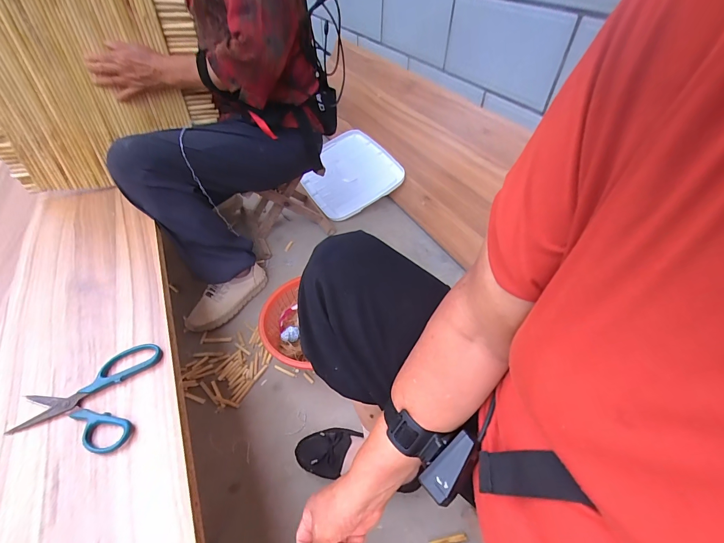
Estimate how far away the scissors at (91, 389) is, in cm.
44.8
